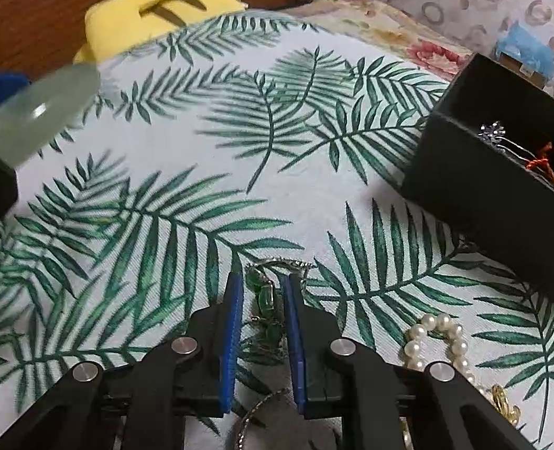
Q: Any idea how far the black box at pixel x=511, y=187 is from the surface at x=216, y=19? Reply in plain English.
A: The black box at pixel x=511, y=187 and the surface at x=216, y=19 are 34.9 centimetres apart.
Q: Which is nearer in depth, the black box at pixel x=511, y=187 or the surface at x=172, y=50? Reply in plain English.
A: When the black box at pixel x=511, y=187 and the surface at x=172, y=50 are compared by distance to the camera, the closer is the black box at pixel x=511, y=187.
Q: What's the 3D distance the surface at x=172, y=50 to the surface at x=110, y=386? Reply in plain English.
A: A straight line from the surface at x=172, y=50 to the surface at x=110, y=386 would be 29.6 centimetres long.
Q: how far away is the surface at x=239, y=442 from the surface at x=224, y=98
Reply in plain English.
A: The Euclidean distance from the surface at x=224, y=98 to the surface at x=239, y=442 measures 21.0 centimetres.
